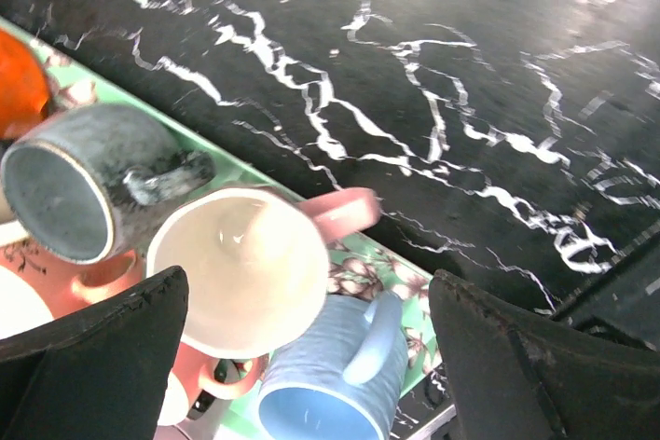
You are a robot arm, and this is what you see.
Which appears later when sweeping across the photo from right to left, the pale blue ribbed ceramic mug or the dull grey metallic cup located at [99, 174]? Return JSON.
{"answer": "the dull grey metallic cup"}
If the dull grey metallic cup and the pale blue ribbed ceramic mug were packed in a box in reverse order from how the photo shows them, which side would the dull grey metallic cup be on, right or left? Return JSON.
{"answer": "right"}
